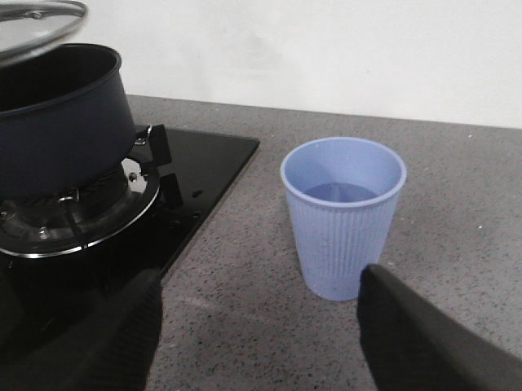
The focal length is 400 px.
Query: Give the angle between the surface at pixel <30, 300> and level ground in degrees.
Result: 1
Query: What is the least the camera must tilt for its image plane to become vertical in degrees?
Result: 38
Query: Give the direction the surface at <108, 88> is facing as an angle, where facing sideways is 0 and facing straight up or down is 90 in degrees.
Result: 9
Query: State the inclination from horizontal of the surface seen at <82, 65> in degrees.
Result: 81
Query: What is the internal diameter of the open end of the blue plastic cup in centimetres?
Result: 7.7
